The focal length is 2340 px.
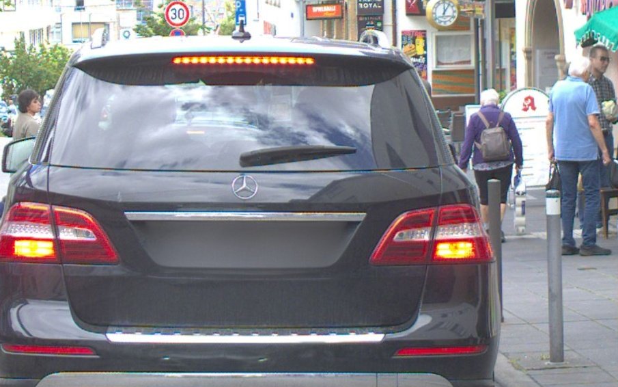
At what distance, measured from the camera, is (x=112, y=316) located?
8.04m

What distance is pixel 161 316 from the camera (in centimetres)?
802

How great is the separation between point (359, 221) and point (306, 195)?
0.20 metres

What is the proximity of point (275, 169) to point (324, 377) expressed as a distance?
721 millimetres

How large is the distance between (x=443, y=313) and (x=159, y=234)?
1024 mm

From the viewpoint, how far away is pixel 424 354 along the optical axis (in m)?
7.97

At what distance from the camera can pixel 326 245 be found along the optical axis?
808 cm

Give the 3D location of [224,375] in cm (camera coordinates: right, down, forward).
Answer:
(-29, 61, 799)

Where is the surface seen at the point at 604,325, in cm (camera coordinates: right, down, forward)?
(189, 83, 1512)

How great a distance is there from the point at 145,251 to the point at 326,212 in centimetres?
64

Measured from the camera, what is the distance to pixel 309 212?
26.5 feet

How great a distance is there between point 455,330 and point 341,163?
0.69 metres

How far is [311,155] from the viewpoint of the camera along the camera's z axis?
26.7ft

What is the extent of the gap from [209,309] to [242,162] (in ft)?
1.74

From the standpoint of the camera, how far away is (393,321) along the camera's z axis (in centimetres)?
809

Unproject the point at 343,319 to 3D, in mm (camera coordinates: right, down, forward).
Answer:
(119, 431, 8084)

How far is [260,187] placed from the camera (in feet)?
26.4

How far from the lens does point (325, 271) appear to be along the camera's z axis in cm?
807
